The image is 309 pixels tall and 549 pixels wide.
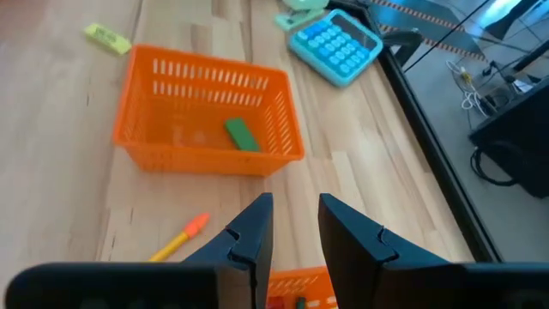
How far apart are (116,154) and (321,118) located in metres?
0.24

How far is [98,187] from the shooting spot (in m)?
0.23

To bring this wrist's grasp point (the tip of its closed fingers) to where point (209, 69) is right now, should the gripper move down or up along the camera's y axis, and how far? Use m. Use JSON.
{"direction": "up", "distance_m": 0.107}

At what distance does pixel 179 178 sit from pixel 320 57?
26.5cm

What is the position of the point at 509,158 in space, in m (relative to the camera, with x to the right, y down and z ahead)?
(1.573, 0.008, 1.843)

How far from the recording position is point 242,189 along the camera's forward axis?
27.4 centimetres

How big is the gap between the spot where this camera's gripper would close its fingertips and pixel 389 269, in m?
0.05

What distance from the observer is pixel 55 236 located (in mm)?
203

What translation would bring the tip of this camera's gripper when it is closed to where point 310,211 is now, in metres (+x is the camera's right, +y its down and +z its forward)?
(0.029, 0.037, 0.177)

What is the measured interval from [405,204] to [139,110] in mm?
309

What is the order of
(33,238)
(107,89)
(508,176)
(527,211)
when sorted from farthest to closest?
(508,176) → (527,211) → (107,89) → (33,238)

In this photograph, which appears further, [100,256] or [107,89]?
[107,89]

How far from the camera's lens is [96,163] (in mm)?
240

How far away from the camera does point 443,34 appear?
3.02m

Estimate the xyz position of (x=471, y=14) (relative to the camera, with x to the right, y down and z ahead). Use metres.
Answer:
(2.404, -1.728, 3.352)

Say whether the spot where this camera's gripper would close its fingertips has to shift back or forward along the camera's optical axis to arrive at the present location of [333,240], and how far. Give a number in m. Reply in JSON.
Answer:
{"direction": "back", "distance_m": 0.020}

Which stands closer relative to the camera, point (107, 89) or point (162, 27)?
point (107, 89)

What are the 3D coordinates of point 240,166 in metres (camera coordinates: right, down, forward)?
(-0.029, 0.009, 0.255)

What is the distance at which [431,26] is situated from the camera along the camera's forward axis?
3.05 metres

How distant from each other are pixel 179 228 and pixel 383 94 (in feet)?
1.20

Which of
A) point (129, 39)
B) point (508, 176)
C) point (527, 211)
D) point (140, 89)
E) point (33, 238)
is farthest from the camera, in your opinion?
point (508, 176)

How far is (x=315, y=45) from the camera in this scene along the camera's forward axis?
402mm

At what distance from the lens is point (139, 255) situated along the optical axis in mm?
214

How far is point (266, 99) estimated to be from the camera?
1.042 feet

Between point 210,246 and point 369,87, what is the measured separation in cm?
43.6

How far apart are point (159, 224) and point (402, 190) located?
28.1 centimetres

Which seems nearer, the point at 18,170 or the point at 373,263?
the point at 373,263
